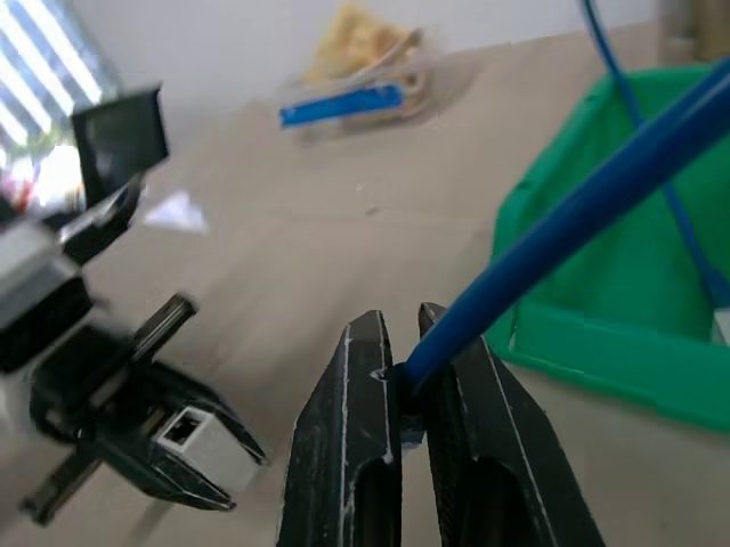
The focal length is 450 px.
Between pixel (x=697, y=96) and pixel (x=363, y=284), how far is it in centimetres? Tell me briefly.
Close to 26.4 centimeters.

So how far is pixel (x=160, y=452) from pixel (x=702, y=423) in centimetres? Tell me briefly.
approx 19.3 centimeters

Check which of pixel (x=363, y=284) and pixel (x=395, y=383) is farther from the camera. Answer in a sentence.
Pixel (x=363, y=284) is the more distant one.

